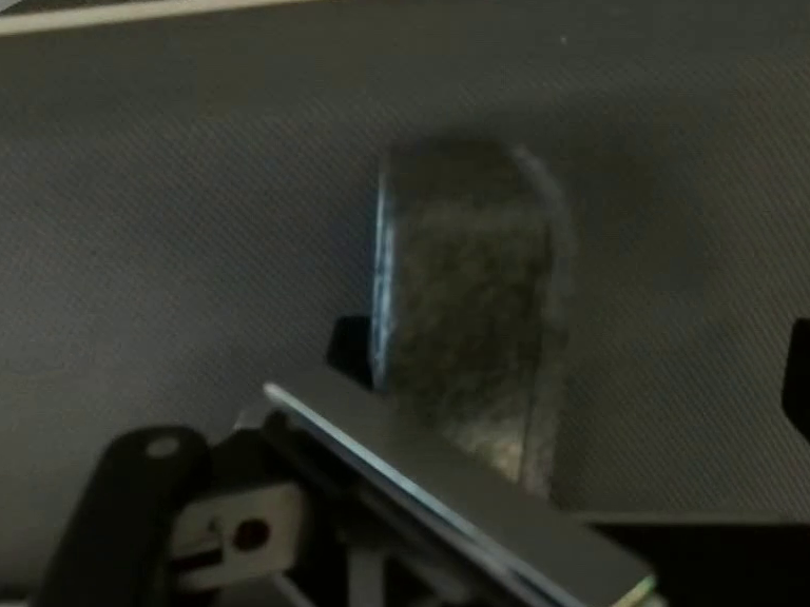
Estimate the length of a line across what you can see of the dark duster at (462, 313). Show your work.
Real span ~ 3.5 cm
Edge pixels: (372, 308), (570, 320)
Apparent span = sqrt((570 - 372)**2 + (320 - 308)**2) = 198 px
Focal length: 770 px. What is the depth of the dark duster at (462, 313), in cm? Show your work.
Depth = focal length * real span / apparent span = 770 * 3.5 / 198 = 13.6 cm
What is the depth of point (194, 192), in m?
0.158
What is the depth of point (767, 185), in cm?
17.5
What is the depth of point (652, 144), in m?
0.168
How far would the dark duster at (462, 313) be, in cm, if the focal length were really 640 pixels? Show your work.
Depth = focal length * real span / apparent span = 640 * 3.5 / 198 = 11.3 cm
